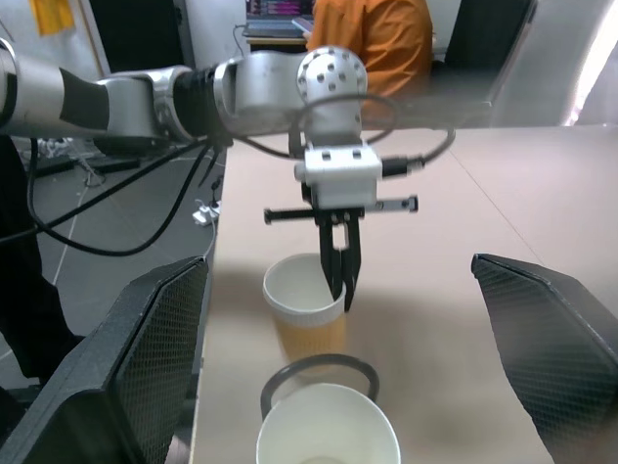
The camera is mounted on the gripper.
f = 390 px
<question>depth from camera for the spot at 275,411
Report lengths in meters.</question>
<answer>It's about 0.226 meters away.</answer>
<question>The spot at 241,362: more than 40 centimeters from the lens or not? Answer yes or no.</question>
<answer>no</answer>
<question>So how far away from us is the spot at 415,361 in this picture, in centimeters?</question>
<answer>Close to 34.0 centimeters.</answer>
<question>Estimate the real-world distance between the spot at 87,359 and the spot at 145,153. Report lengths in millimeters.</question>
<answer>approx 333 millimeters</answer>
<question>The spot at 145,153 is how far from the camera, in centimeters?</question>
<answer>I'd estimate 35.7 centimeters.</answer>
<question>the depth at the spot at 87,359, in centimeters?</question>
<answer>Looks like 6.0 centimeters.</answer>
